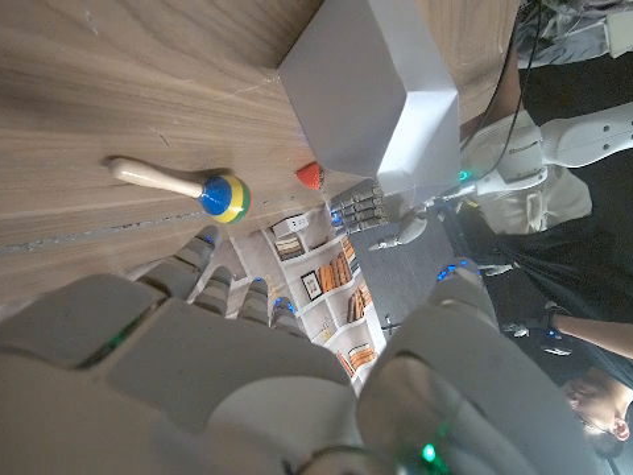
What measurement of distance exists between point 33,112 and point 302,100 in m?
0.158

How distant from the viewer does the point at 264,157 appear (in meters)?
0.378

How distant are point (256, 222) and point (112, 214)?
502 mm

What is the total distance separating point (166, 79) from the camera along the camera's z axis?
177mm

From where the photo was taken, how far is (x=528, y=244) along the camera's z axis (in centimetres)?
124.7

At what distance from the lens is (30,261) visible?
1.061ft

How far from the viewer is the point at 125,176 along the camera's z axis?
22.6 centimetres

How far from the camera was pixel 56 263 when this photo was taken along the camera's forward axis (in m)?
0.367

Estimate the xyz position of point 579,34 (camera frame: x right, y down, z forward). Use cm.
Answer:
(119.9, -85.8, 149.8)

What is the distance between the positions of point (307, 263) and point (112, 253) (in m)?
0.731

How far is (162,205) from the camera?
360 mm

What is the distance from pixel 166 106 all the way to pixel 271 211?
1.845 ft

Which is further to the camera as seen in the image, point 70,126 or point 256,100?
point 256,100

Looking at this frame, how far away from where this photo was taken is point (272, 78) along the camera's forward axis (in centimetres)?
23.0

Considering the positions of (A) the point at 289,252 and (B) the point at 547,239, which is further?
(B) the point at 547,239

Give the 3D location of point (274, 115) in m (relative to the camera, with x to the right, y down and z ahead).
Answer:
(-0.042, -0.109, 0.287)

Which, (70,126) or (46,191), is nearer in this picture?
(70,126)

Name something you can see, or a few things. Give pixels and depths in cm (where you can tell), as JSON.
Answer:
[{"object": "person", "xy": [604, 370]}, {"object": "carton", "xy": [373, 98]}, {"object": "maraca", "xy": [189, 188], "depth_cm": 29.0}]
